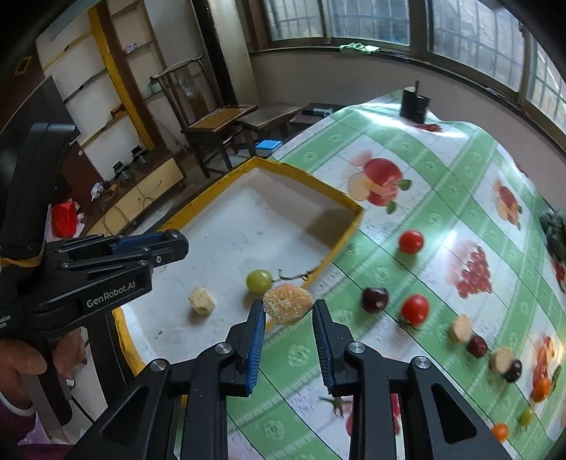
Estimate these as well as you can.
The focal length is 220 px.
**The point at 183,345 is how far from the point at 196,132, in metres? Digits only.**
1.446

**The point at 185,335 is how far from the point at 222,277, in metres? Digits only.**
0.083

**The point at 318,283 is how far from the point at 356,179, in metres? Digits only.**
0.157

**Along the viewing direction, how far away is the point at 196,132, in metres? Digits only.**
1.227

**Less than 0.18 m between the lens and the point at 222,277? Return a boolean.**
False

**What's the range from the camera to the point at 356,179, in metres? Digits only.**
0.282

